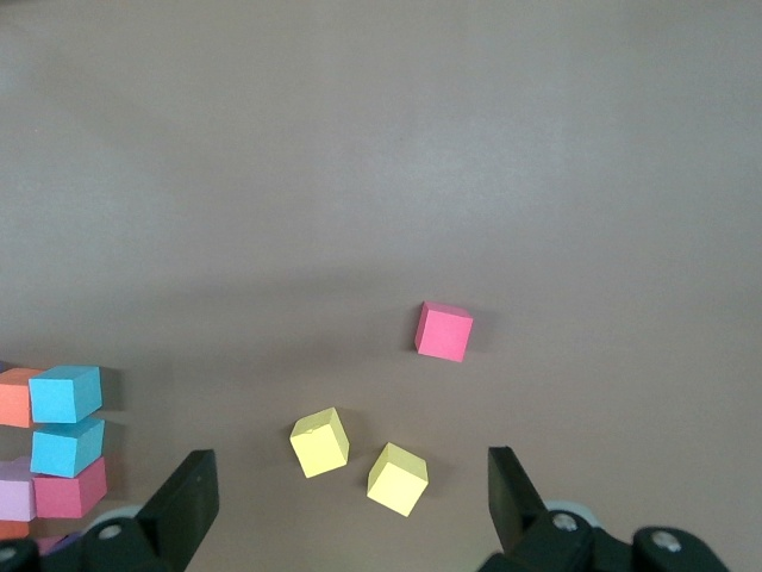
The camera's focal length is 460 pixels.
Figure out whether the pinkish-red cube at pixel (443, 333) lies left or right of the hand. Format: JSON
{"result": "right"}
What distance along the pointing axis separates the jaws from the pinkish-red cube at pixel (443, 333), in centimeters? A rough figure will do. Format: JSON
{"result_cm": 42}
